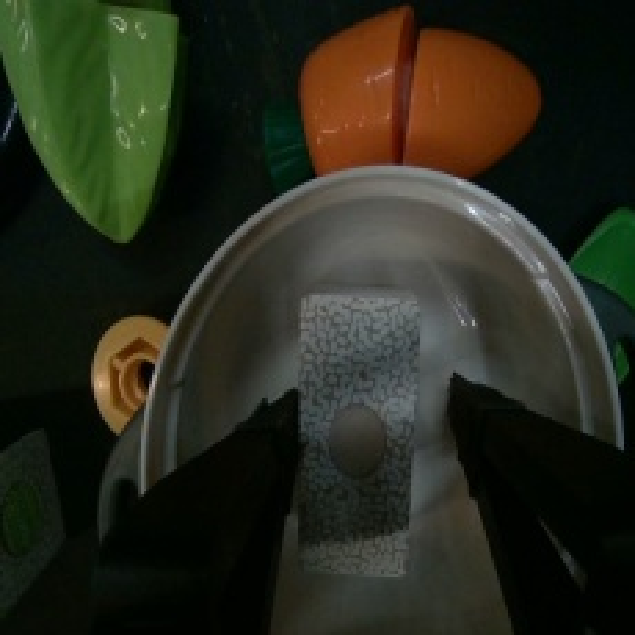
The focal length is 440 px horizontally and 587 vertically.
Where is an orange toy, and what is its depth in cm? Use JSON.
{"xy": [421, 92], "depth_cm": 10.5}
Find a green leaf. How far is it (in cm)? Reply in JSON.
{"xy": [103, 117], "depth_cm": 11.1}
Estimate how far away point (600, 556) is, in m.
0.07
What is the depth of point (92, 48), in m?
0.10
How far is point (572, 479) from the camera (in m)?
0.08
